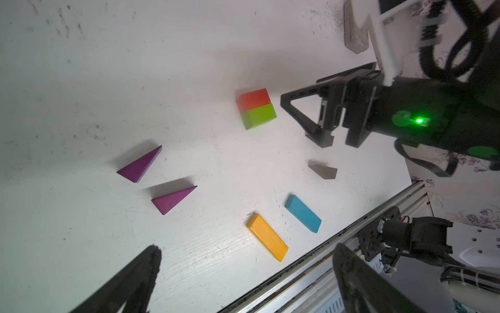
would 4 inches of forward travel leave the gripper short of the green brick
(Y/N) Y
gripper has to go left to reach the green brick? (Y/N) N
